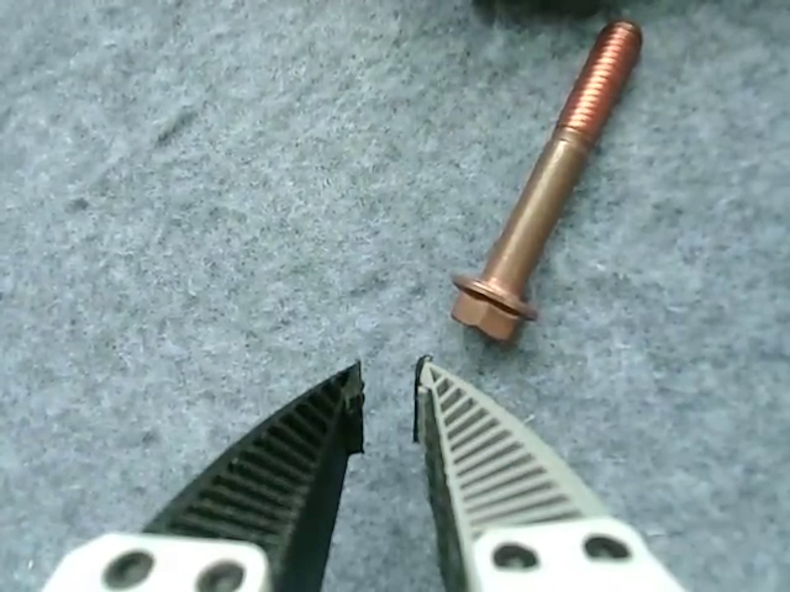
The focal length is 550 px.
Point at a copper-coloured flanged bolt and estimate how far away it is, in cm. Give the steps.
Pixel: (540, 204)
Opposite edges: (481, 329), (600, 33)
Apparent span = sqrt((600 - 481)^2 + (329 - 33)^2) = 319 px
Real span: about 7.2 cm
Distance = focal length * real span / apparent span = 550 * 7.2 / 319 = 12.4 cm
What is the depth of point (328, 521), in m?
0.103
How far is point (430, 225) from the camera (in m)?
0.137
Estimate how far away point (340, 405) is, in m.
0.113
